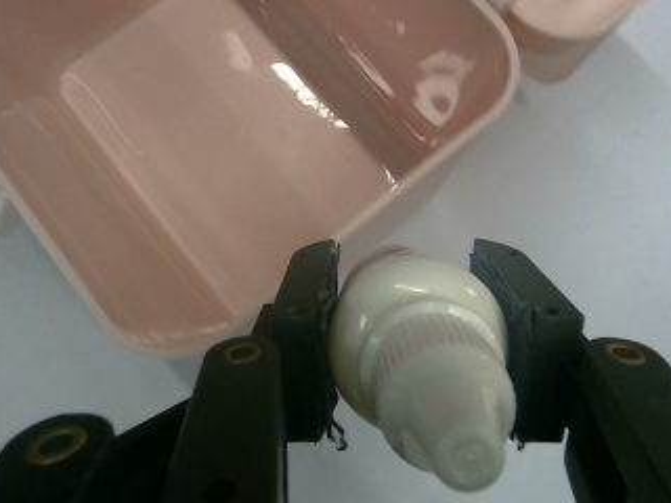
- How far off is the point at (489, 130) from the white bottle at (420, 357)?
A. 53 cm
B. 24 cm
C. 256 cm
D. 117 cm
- B. 24 cm
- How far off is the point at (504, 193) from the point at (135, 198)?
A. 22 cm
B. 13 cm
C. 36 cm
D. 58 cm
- A. 22 cm
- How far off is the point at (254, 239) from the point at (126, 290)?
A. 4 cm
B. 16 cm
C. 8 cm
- C. 8 cm
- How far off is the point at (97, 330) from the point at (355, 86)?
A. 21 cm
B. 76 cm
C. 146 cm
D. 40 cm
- A. 21 cm
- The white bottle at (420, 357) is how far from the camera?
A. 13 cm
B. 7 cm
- B. 7 cm
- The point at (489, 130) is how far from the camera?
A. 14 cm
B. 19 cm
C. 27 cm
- C. 27 cm
